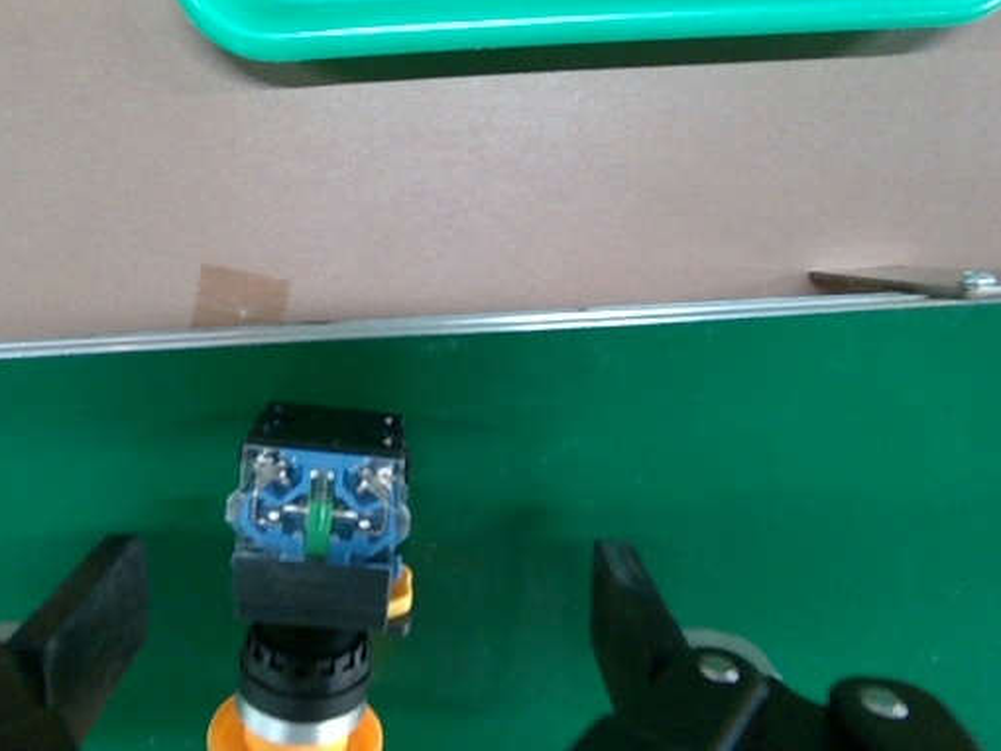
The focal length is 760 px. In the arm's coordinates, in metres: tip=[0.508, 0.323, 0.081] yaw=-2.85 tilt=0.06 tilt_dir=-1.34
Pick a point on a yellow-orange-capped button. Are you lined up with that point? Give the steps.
Yellow-orange-capped button: pixel (311, 565)
Going straight down, the gripper lands at: (376, 559)
Gap right in the picture ≈ -0.009 m
Gap up in the picture ≈ 0.011 m
Picture right, in the arm's axes = (cos(yaw), sin(yaw)) = (cos(-2.85), sin(-2.85)) = (-0.958, -0.287)
Picture up, in the arm's axes = (-sin(yaw), cos(yaw)) = (0.287, -0.958)
Move = gap right · picture right + gap up · picture up = -0.009 · (-0.958, -0.287) + 0.011 · (0.287, -0.958) = (0.012, -0.008) m
Target = tip + move = (0.508, 0.323) + (0.012, -0.008) = (0.520, 0.315) m
Length of the move = √(0.012² + (-0.008)²) = 0.014 m
Lined up (within 0.02 m)? 0.014 < 0.02, so yes
